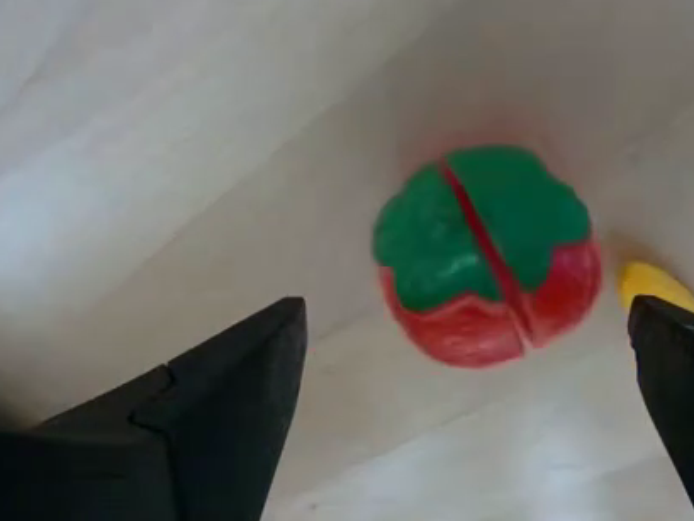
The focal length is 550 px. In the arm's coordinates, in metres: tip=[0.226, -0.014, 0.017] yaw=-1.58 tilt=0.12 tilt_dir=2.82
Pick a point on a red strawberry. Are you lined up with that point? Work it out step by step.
Red strawberry: at (486, 258)
Going straight down, the gripper lands at: (451, 309)
Gap right in the picture ≈ 0.007 m
Gap up in the picture ≈ 0.010 m
Picture right, in the arm's axes = (cos(yaw), sin(yaw)) = (cos(-1.58), sin(-1.58)) = (-0.009, -1.000)
Picture up, in the arm's axes = (-sin(yaw), cos(yaw)) = (1.000, -0.009)
Move = gap right · picture right + gap up · picture up = 0.007 · (-0.009, -1.000) + 0.010 · (1.000, -0.009) = (0.010, -0.007) m
Target = tip + move = (0.226, -0.014) + (0.010, -0.007) = (0.236, -0.021) m
Length of the move = √(0.010² + (-0.007)²) = 0.012 m
Lined up (within 0.02 m)? 0.012 < 0.02, so yes
